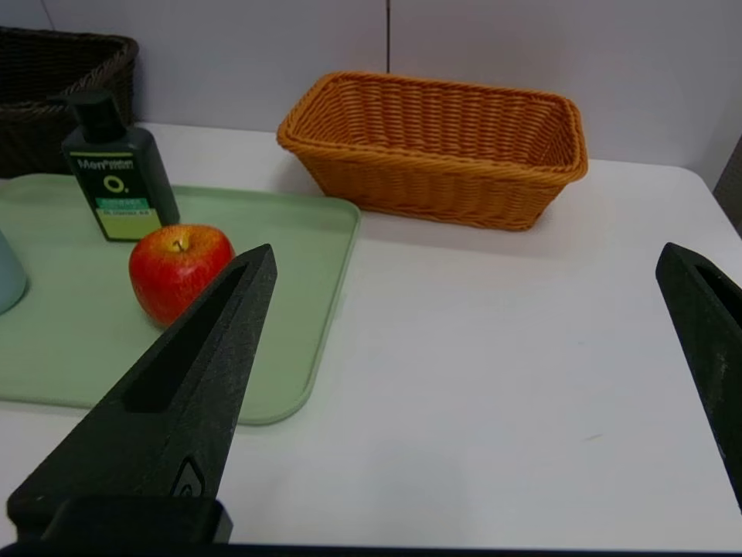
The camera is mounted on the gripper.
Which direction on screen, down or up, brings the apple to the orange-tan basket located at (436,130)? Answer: Up.
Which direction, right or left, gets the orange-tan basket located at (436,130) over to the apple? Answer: Left.
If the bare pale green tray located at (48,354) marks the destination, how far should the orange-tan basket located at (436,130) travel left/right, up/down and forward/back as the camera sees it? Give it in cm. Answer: Left: 29.7cm, down: 23.6cm, back: 22.9cm.
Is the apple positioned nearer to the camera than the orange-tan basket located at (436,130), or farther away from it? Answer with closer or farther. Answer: Closer.
